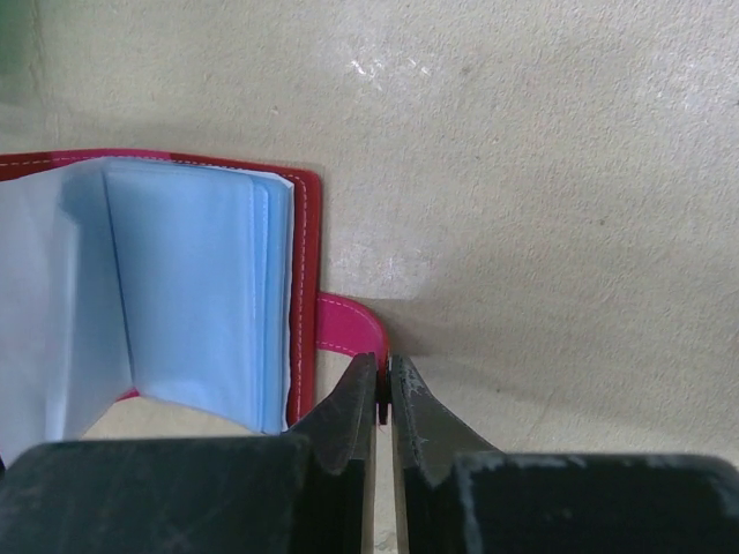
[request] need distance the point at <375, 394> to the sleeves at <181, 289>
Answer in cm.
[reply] 10.2
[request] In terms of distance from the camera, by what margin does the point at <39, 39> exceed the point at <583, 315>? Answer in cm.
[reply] 4.0
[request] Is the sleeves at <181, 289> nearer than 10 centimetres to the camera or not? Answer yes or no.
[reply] No
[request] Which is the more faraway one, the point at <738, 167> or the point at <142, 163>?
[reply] point at <142, 163>
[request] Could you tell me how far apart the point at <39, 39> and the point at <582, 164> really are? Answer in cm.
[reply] 19.2
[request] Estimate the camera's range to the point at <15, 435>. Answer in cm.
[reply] 15.0
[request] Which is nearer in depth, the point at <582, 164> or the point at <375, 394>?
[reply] point at <375, 394>
